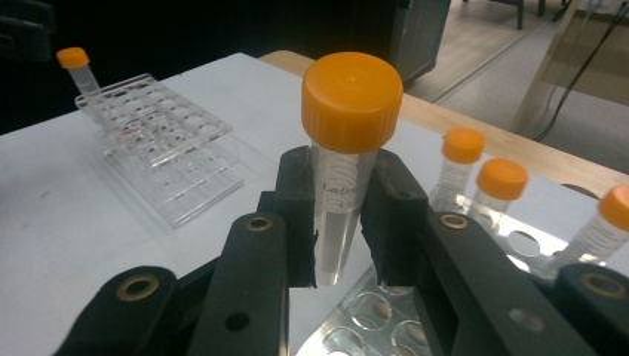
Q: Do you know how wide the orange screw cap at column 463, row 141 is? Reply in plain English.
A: Close to 0.020 meters.
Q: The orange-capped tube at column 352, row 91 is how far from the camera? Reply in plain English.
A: It's about 0.056 meters away.
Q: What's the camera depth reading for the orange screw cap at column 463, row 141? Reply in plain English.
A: Somewhere near 0.175 meters.
